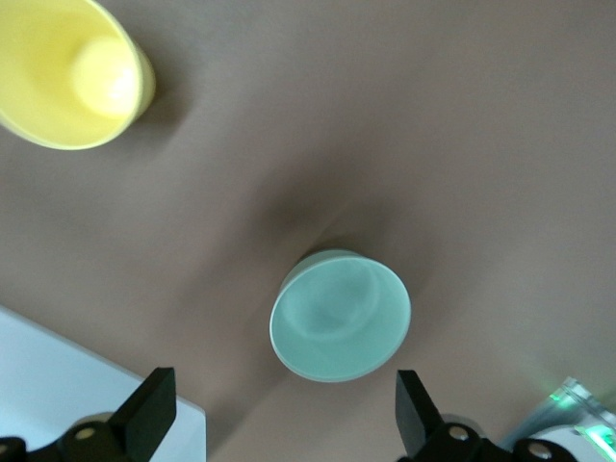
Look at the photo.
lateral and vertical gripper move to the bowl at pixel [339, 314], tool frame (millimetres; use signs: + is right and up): +36, -27
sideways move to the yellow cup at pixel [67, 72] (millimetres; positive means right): -146
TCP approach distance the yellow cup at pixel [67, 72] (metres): 0.088
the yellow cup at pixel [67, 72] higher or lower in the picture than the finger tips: higher
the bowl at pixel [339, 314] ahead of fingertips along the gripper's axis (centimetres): 18.1
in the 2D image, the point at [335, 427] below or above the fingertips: below
